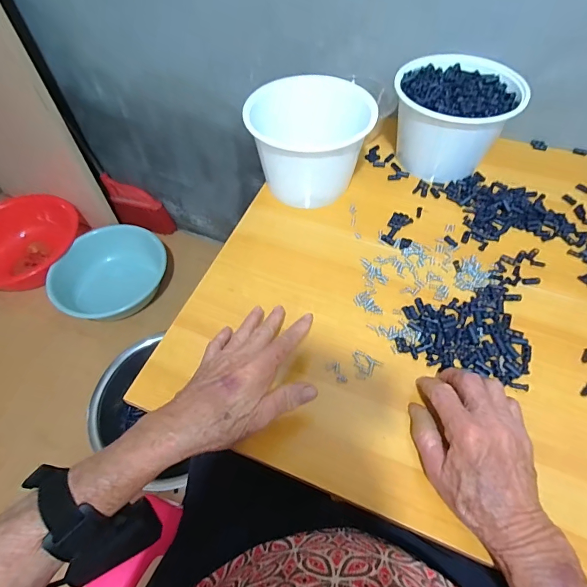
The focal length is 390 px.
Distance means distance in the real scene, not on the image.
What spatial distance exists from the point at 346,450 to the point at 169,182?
90.9cm

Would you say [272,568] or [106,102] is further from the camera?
[106,102]

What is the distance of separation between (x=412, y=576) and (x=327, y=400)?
153mm

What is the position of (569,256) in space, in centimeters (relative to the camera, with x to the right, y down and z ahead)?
(34.2, -4.7, 50.1)

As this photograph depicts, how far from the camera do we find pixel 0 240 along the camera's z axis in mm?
1104

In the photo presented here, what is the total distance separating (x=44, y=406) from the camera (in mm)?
948

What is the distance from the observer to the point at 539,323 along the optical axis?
1.462 feet

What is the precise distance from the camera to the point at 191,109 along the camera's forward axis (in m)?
0.816

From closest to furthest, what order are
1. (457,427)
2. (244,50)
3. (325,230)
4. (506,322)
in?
1. (457,427)
2. (506,322)
3. (325,230)
4. (244,50)

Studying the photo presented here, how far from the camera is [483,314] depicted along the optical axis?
45.2 centimetres

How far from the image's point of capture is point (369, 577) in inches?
11.68

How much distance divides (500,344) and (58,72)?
3.473 ft

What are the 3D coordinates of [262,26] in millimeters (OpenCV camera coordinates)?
(-51, -441, 643)

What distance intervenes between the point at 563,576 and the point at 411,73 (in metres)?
0.565

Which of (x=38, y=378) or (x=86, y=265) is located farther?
(x=86, y=265)

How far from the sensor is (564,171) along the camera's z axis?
59.8 cm

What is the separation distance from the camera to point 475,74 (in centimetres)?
55.9

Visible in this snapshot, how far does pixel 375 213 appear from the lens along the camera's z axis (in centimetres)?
54.3

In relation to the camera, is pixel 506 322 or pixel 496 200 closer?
pixel 506 322

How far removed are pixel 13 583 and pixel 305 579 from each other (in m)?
0.195

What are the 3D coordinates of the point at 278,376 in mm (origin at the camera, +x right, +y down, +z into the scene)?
(-16, 87, 417)

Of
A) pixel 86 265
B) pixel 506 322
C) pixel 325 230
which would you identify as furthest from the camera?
pixel 86 265

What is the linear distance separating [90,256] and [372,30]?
875 mm
